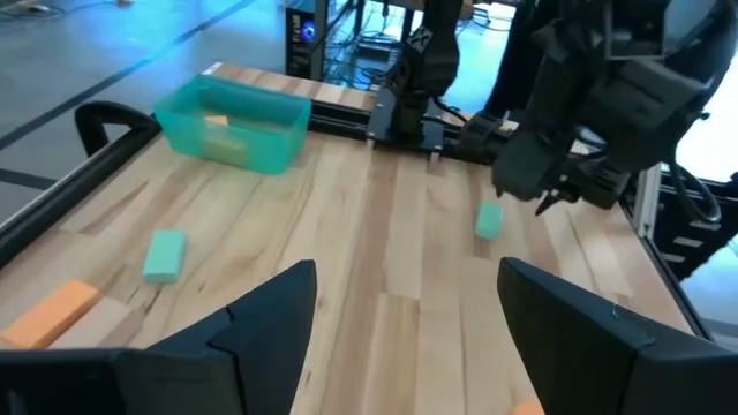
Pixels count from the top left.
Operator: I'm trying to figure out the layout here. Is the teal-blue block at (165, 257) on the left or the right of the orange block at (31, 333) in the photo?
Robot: Right
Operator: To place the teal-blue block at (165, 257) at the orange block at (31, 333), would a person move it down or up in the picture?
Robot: Down
